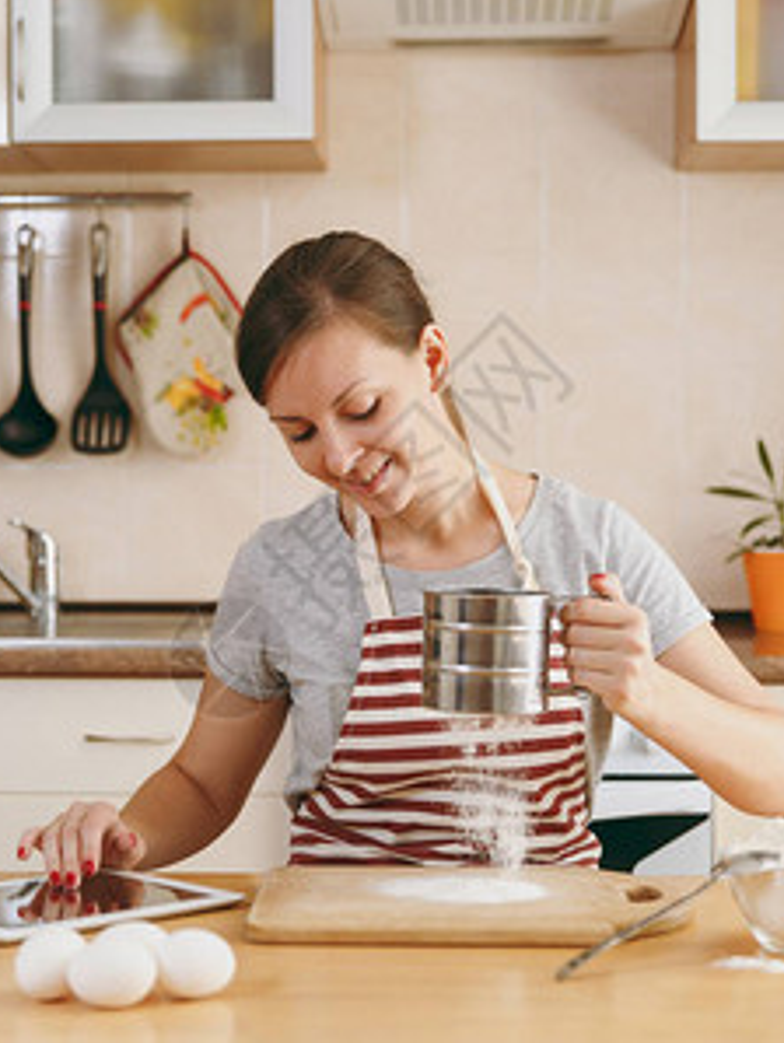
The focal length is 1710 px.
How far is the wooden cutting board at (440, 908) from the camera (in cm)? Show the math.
Edges: (253, 899), (662, 905)
Physical span ≈ 30.0 cm
Apparent span = √((662 − 253)² + (905 − 899)²) = 409 px
Distance from the camera = focal length × physical span ÷ apparent span = 1710 × 30.0 ÷ 409 = 125.4 cm
